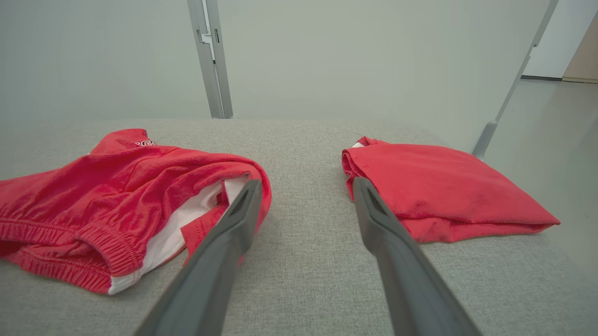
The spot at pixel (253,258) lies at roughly 20.4 cm from the camera.
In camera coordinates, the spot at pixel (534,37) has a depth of 66.3 cm.
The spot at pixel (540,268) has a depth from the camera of 20.7 cm.
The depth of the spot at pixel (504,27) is 65.0 cm.
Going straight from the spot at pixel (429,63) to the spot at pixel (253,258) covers 79.1 cm.
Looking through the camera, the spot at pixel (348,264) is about 20.2 cm away.
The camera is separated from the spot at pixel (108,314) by 16.5 cm.
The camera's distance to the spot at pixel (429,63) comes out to 71.0 cm.
